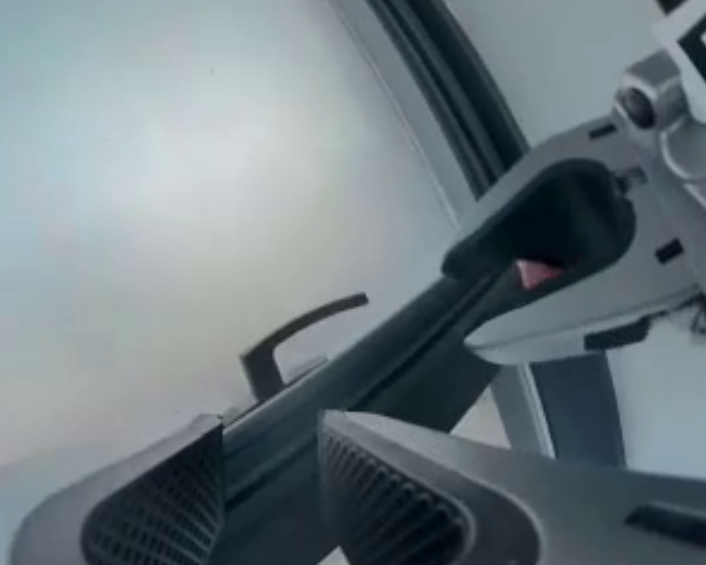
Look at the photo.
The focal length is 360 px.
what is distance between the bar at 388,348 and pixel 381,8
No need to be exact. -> 47cm
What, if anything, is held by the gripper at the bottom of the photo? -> Nothing appears to be held by it.
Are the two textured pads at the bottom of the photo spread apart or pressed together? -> They are spread apart.
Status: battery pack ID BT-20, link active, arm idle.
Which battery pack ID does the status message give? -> The battery pack ID is BT-20.
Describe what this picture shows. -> Grey gripper parts with dark pads are seen near a dark frame with a bent handle, beside a pale, cloudy panel.
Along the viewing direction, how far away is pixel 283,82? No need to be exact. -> 39cm
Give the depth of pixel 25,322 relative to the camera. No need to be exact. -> 20cm
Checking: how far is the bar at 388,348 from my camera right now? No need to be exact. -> 34cm
